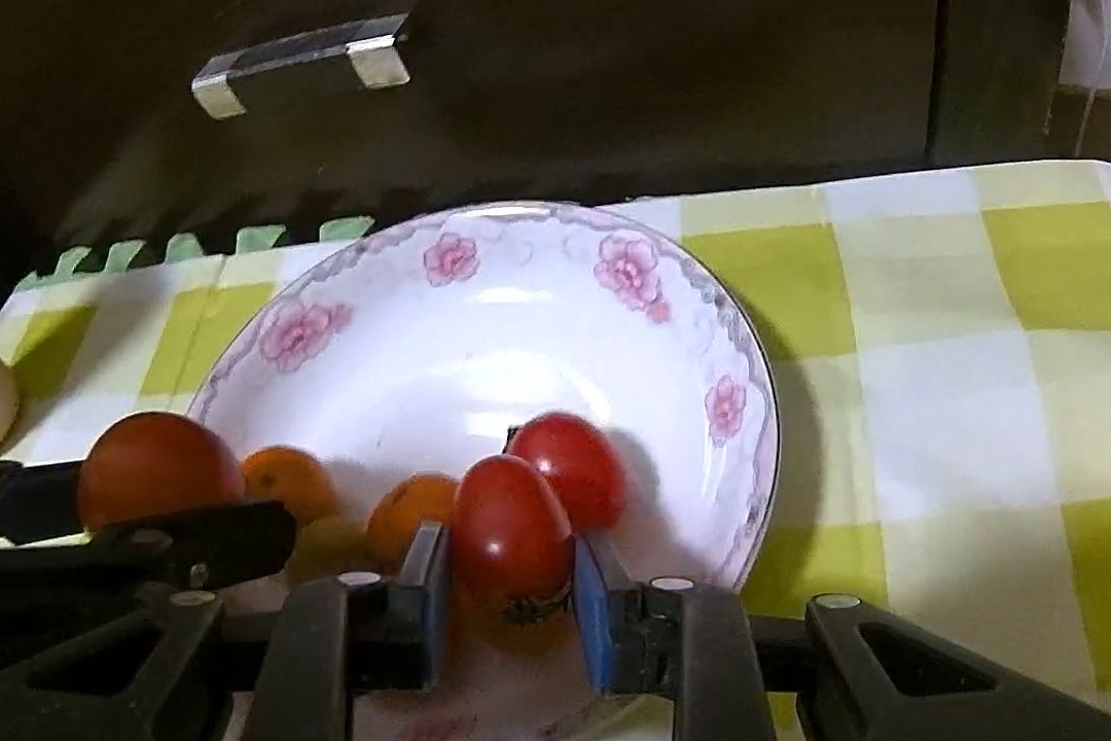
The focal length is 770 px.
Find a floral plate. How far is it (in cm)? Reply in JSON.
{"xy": [432, 333], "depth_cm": 26.2}
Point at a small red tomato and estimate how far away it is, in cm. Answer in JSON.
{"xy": [580, 463], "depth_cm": 19.1}
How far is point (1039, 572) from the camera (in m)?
0.163
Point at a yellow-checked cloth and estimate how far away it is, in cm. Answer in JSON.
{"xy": [1032, 454], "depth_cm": 18.1}
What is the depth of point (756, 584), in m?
0.190
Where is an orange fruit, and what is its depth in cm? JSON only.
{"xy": [289, 478], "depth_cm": 21.5}
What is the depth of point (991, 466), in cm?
18.4
